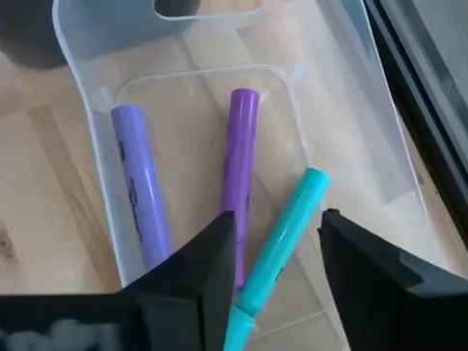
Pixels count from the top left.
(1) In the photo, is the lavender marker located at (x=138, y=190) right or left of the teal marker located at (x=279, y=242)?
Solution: left
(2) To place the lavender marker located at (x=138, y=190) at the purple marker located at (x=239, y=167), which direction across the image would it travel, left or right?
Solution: right
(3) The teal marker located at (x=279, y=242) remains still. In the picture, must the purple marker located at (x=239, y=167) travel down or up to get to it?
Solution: down
